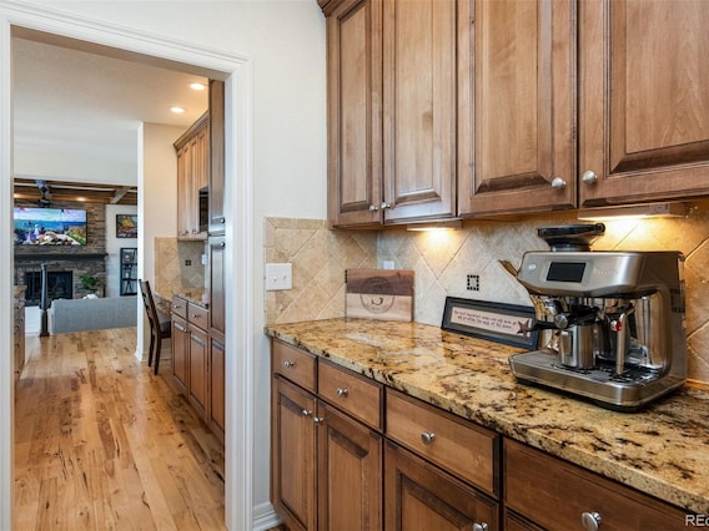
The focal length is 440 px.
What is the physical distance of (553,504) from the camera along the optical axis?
79 cm

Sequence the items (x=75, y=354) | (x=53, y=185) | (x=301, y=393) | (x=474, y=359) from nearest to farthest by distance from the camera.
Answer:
(x=474, y=359) < (x=301, y=393) < (x=75, y=354) < (x=53, y=185)

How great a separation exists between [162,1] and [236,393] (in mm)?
1591

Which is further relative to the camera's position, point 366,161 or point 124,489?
point 124,489

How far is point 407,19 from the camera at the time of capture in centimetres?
162

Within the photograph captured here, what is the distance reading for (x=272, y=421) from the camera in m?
1.92

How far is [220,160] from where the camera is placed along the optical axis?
2.45 meters

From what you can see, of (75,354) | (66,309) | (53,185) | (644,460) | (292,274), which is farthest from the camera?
(53,185)

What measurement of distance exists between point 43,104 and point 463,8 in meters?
4.16

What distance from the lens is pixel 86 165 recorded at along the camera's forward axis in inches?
258

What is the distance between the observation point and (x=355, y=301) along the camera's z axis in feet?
6.97

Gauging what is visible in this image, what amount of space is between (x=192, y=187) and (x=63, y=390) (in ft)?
7.07

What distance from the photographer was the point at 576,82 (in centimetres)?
106

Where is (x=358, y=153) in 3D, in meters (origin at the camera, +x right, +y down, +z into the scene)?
(0.02, -0.48, 1.88)

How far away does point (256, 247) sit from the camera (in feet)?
6.27

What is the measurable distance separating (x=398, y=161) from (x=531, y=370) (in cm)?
94

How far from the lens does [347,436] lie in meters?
1.39

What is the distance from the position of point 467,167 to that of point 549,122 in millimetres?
297

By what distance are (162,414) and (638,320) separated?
10.8 feet

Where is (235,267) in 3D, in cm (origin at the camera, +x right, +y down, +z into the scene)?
(-51, 1, 188)

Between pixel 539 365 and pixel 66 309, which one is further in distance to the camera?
pixel 66 309

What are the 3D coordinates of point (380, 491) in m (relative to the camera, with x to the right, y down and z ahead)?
(0.07, 0.64, 1.24)

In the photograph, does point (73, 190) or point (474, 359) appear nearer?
point (474, 359)
